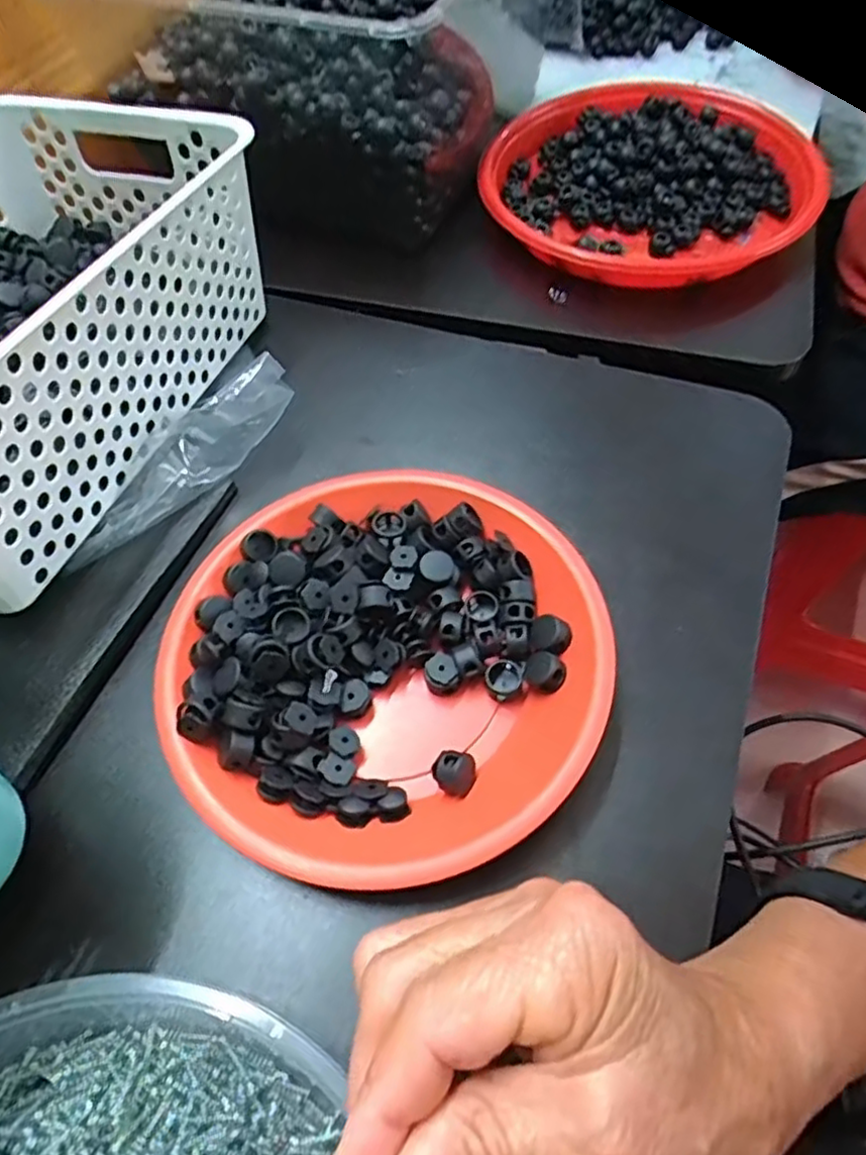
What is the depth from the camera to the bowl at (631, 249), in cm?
49.7
